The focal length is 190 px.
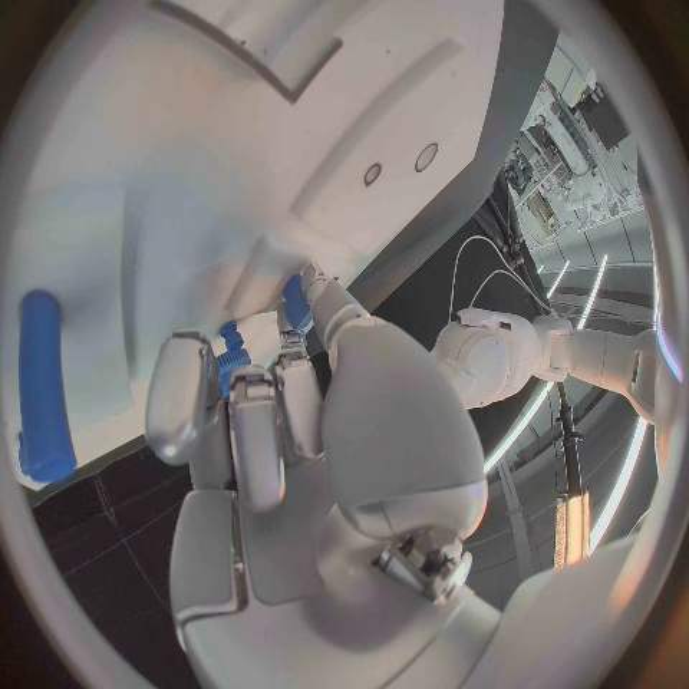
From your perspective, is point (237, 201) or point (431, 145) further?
point (431, 145)

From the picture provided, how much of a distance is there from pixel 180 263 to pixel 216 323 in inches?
2.32

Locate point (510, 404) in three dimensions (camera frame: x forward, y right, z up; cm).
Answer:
(89.8, 106.8, -29.8)

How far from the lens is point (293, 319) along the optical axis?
0.416ft

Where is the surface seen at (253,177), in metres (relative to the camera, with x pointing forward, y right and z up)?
(0.060, -0.033, 0.052)

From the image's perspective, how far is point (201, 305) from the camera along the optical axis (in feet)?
0.304

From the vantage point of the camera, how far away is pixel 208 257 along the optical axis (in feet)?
0.243

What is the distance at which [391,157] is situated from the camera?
86mm

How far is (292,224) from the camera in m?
0.097

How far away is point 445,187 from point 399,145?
0.482 feet

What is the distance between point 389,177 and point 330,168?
0.048 meters

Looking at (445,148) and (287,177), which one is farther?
(445,148)

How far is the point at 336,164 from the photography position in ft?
0.245

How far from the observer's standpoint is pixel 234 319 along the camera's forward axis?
0.133 m

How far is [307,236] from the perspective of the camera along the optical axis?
0.112m

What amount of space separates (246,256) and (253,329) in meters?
0.083

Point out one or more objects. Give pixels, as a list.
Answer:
- blue cylinder (43, 385)

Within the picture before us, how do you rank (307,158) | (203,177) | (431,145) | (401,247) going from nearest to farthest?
(203,177) < (307,158) < (431,145) < (401,247)
